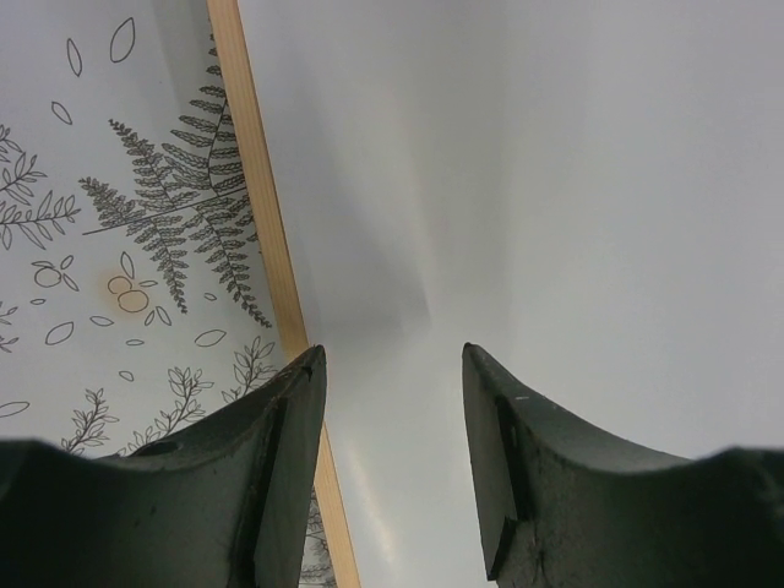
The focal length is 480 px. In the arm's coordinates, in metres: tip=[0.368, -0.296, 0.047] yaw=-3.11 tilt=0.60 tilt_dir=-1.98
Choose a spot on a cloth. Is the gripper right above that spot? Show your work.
Cloth: at (109, 245)
Where the gripper would land: (372, 325)
Gap right in the image: about -0.081 m
Gap up in the image: about 0.035 m
Image right, in the arm's axes = (cos(yaw), sin(yaw)) = (cos(-3.11), sin(-3.11)) = (-1.000, -0.032)
Image up, in the arm's axes = (-sin(yaw), cos(yaw)) = (0.032, -1.000)
Move = gap right * image right + gap up * image up = -0.081 * (-1.000, -0.032) + 0.035 * (0.032, -1.000) = (0.082, -0.032) m
New position = tip + move = (0.368, -0.296) + (0.082, -0.032) = (0.450, -0.328) m
Distance to move = sqrt(0.082^2 + (-0.032)^2) = 0.088 m
Lined up (within 0.02 m)? 0.088 >= 0.02, so no
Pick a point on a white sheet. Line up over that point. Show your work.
White sheet: at (553, 184)
Where the gripper would land: (372, 325)
Gap right in the image: about 0.069 m
Gap up in the image: about 0.049 m
Image right, in the arm's axes = (cos(yaw), sin(yaw)) = (cos(-3.11), sin(-3.11)) = (-1.000, -0.032)
Image up, in the arm's axes = (-sin(yaw), cos(yaw)) = (0.032, -1.000)
Move = gap right * image right + gap up * image up = 0.069 * (-1.000, -0.032) + 0.049 * (0.032, -1.000) = (-0.067, -0.051) m
New position = tip + move = (0.368, -0.296) + (-0.067, -0.051) = (0.301, -0.347) m
Distance to move = sqrt((-0.067)^2 + (-0.051)^2) = 0.084 m
Lined up already (within 0.02 m)? 0.084 >= 0.02, so no
